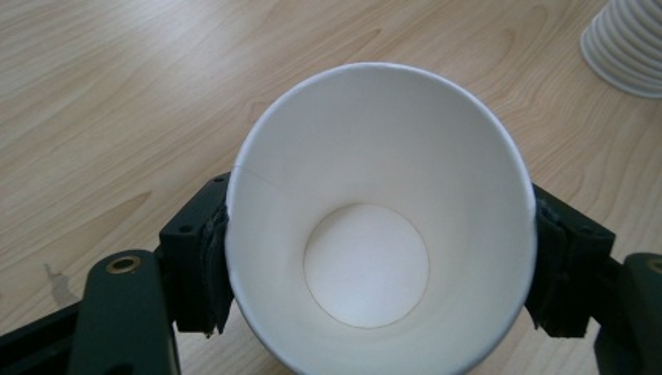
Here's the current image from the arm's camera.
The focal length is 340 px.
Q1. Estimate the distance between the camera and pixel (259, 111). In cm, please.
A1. 19.4

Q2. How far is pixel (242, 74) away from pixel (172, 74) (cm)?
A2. 4.2

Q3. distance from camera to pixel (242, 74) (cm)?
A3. 20.5

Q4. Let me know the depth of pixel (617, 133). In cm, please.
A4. 20.4

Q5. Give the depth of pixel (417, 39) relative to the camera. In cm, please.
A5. 22.8

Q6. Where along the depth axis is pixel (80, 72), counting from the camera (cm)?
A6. 19.8

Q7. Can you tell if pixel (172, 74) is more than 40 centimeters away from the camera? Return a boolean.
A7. False

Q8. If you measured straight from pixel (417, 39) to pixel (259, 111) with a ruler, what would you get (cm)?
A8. 11.9

